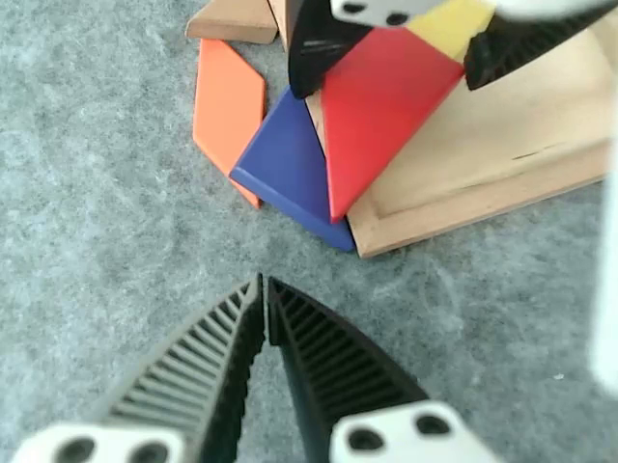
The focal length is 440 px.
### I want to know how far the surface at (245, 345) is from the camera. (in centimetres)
10.2 centimetres

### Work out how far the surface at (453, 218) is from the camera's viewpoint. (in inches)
5.2 inches

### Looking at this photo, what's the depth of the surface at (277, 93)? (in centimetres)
15.0 centimetres

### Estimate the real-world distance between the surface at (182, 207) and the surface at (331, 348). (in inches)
2.9 inches

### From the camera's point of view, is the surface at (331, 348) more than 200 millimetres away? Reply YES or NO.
NO

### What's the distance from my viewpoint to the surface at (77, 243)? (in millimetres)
143 millimetres

